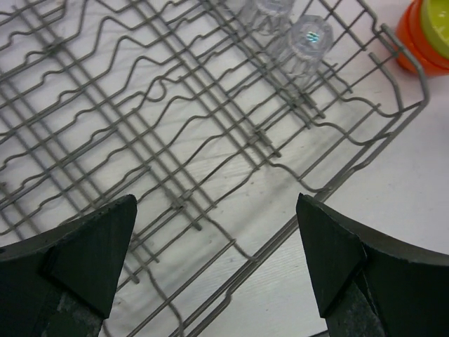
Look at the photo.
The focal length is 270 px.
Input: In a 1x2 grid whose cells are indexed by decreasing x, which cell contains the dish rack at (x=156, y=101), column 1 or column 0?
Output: Column 1
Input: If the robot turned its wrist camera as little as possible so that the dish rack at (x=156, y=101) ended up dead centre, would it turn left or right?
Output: Left
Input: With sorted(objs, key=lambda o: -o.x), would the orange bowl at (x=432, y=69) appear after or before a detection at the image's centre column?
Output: Before
